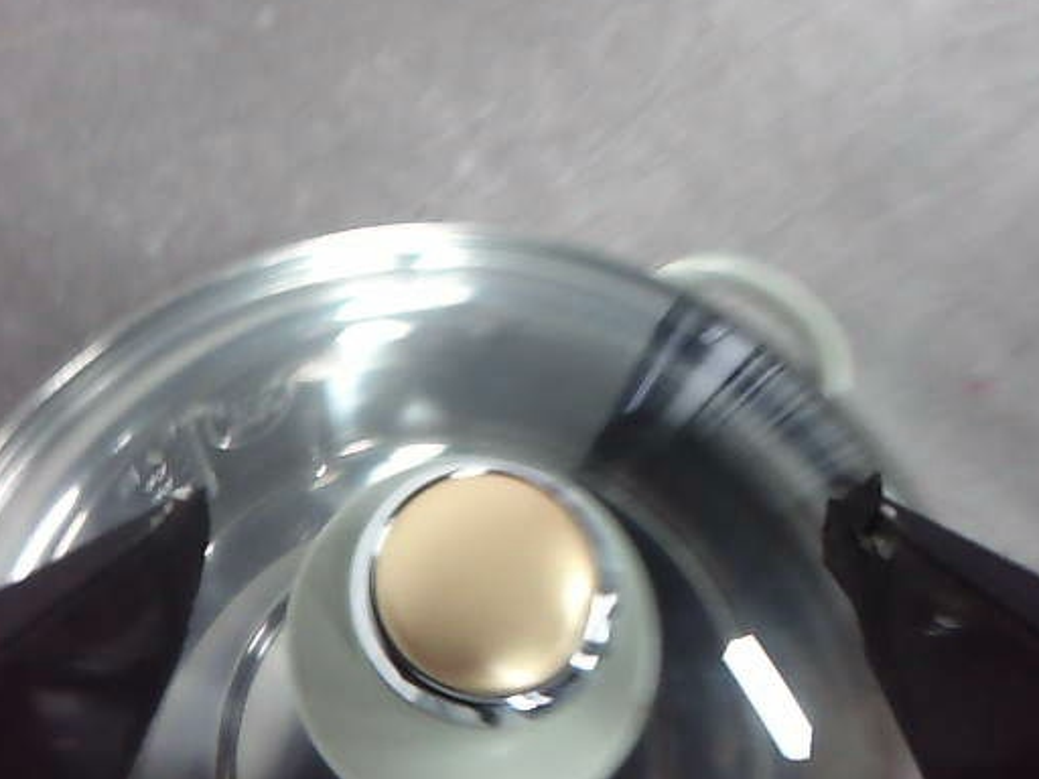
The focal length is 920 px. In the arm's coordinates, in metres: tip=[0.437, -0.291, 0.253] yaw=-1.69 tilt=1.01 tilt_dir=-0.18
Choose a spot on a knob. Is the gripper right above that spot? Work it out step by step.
Knob: at (481, 589)
Spot straight below the gripper: (504, 602)
Offset right in the picture ≈ -0.003 m
Offset up in the picture ≈ 0.002 m
Picture right, in the arm's axes = (cos(yaw), sin(yaw)) = (cos(-1.69), sin(-1.69)) = (-0.119, -0.993)
Picture up, in the arm's axes = (-sin(yaw), cos(yaw)) = (0.993, -0.119)
Move = offset right × picture right + offset up × picture up = -0.003 × (-0.119, -0.993) + 0.002 × (0.993, -0.119) = (0.002, 0.003) m
Goal = tip + move = (0.437, -0.291) + (0.002, 0.003) = (0.439, -0.288) m
Length of the move = √(0.002² + 0.003²) = 0.004 m
Lined up (within 0.02 m)? 0.004 < 0.02, so yes
